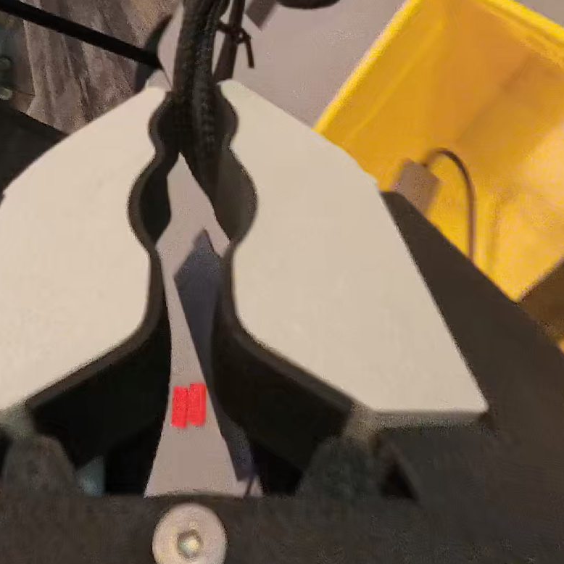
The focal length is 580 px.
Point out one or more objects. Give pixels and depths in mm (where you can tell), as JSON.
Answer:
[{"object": "small grey adapter", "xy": [420, 177], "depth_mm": 405}, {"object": "bundled black braided cable", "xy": [203, 38]}]

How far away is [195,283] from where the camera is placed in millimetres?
624

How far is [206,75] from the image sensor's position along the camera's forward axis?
11.7 cm

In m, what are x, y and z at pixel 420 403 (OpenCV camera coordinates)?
(0.014, 0.012, 0.072)

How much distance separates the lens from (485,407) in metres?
0.072

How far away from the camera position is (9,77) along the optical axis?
3589mm

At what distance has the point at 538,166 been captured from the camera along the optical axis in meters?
0.369

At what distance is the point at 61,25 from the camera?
5.449ft

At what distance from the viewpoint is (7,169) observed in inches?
42.08

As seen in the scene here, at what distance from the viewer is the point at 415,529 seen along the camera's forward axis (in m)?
0.059
